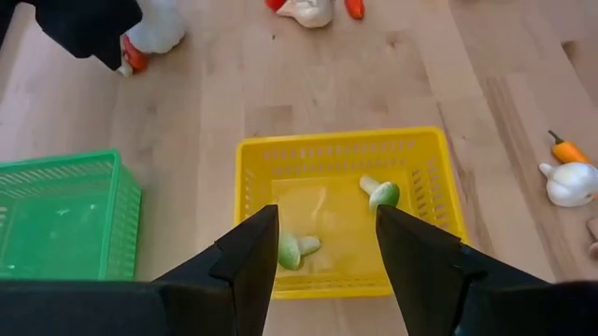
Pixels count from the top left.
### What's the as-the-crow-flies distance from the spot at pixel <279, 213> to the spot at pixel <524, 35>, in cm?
31.5 cm

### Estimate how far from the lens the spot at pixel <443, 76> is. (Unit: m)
0.304 m

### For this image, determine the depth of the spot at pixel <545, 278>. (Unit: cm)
23.0 cm

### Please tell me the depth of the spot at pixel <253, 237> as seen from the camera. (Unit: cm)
7.8 cm

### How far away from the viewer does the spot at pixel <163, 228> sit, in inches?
10.5 in

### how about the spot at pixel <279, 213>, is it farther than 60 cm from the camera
no

